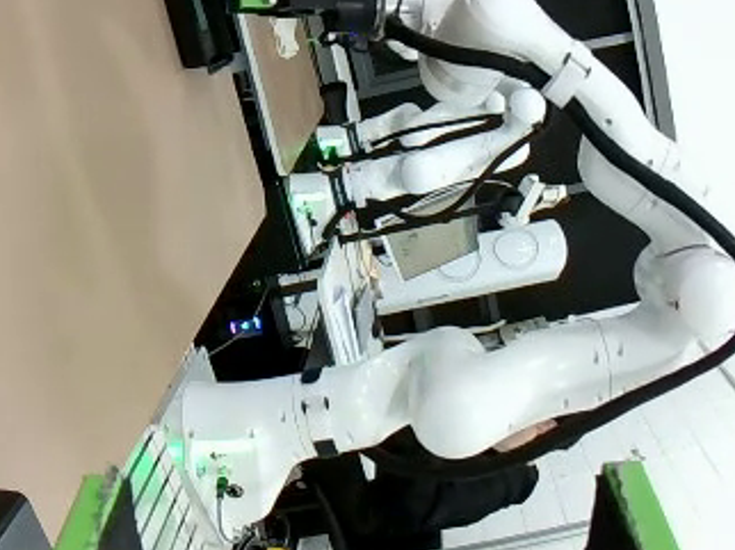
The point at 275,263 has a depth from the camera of 2.0m.
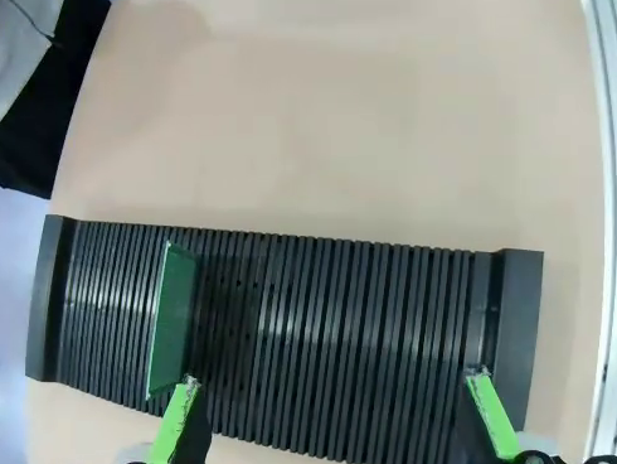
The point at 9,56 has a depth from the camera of 0.5m.
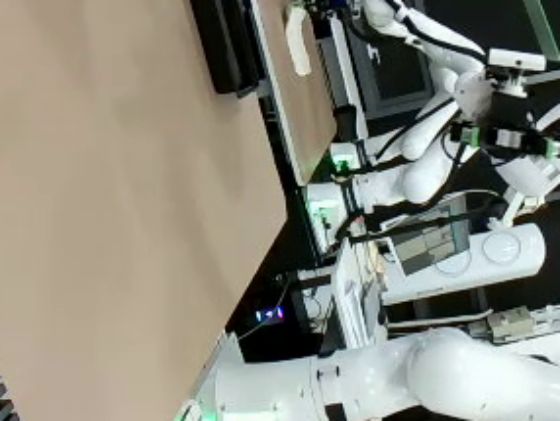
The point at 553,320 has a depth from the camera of 4.9m.
